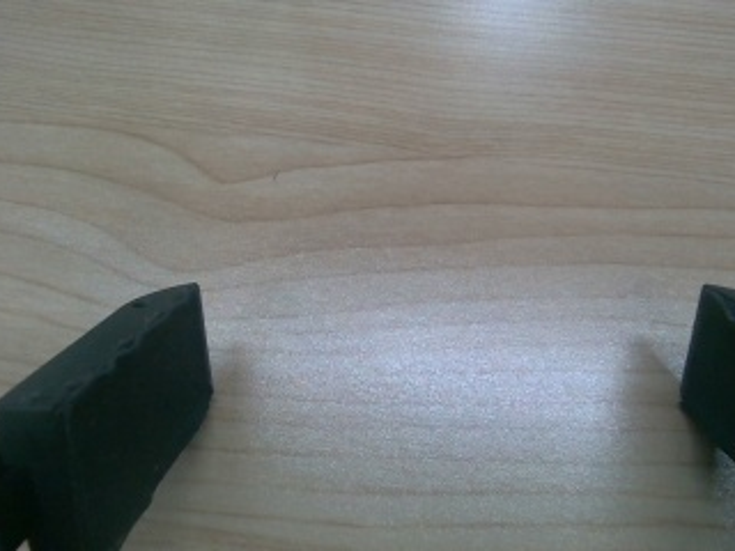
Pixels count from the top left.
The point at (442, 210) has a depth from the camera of 116 mm.
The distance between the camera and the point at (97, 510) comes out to 64 mm.
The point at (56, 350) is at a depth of 106 mm.
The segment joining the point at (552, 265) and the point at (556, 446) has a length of 39 mm.
